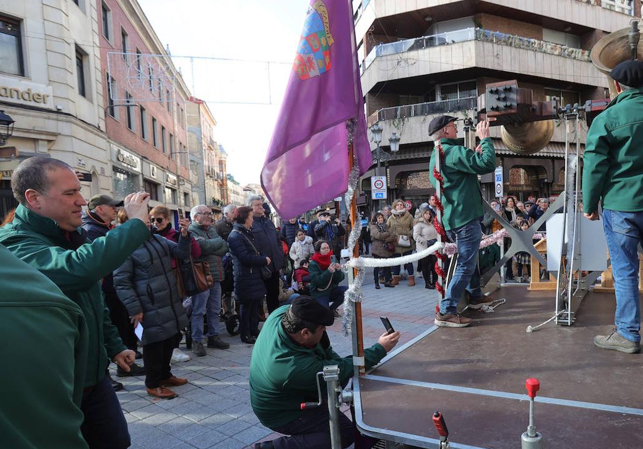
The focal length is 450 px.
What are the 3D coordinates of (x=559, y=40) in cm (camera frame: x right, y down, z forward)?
(1298, -1008, 2457)

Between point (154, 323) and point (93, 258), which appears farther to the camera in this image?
point (154, 323)

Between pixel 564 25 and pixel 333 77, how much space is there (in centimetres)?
2670

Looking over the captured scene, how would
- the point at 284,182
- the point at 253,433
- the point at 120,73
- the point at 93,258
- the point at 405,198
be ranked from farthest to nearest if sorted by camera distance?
1. the point at 405,198
2. the point at 120,73
3. the point at 253,433
4. the point at 284,182
5. the point at 93,258

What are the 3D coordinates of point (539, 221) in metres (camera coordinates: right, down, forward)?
(2.77, -0.04, 5.76)

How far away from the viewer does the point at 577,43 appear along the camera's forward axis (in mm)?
25274

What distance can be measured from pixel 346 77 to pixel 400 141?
20.2 metres

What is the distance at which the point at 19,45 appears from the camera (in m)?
12.4

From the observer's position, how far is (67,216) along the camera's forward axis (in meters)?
2.19

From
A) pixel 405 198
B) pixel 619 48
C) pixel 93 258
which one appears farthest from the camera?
pixel 405 198

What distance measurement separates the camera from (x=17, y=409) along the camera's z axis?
3.05 feet

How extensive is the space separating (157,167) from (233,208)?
66.9ft

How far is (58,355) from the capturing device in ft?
3.37

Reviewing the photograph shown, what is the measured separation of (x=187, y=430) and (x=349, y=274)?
71.8 inches

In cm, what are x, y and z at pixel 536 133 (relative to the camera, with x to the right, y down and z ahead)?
(263, -111, 553)

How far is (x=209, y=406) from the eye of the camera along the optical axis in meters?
3.96

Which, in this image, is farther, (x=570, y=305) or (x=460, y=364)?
(x=570, y=305)

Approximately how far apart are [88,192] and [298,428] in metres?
13.8

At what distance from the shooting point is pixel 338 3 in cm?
280

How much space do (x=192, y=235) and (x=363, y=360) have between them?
3.15 meters

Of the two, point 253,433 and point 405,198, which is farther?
point 405,198

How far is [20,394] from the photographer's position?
93 centimetres

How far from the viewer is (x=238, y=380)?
15.0ft
